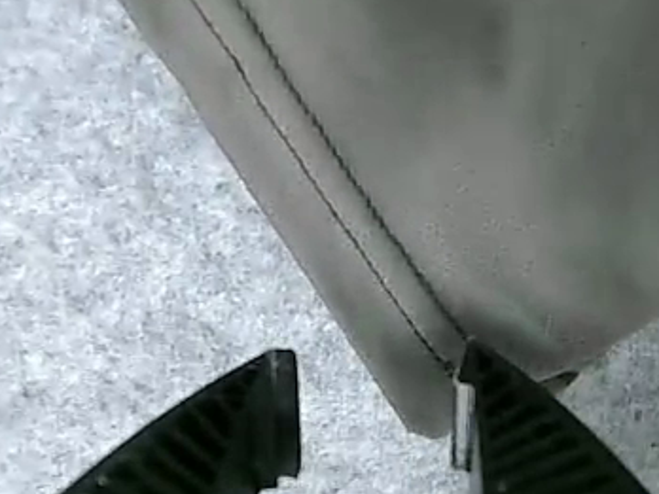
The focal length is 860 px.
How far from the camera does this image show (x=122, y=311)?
19.1cm

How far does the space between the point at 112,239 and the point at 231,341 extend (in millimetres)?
35

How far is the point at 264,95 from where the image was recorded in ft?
0.56

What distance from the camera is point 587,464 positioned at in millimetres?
101

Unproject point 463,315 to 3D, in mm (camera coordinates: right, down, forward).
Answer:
(29, 15, 186)

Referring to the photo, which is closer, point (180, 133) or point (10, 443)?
point (180, 133)

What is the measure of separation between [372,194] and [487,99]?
30mm

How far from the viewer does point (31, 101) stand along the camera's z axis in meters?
0.17

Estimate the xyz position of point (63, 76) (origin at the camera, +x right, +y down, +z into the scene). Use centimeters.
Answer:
(-5.3, -3.4, 17.0)

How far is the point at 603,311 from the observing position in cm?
18.4

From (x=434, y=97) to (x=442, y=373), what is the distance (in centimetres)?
6.1

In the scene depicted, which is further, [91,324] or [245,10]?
[91,324]

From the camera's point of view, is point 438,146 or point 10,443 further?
point 10,443

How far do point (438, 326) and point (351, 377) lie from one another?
25 mm

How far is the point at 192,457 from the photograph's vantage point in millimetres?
105

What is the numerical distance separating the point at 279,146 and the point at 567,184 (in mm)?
59

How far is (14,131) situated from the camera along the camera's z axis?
175 millimetres

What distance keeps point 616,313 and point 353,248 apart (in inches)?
2.28

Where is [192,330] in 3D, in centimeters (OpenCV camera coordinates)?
(-3.1, 1.9, 19.3)

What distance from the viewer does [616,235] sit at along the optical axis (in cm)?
17.7

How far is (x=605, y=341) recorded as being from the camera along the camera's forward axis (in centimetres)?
18.6
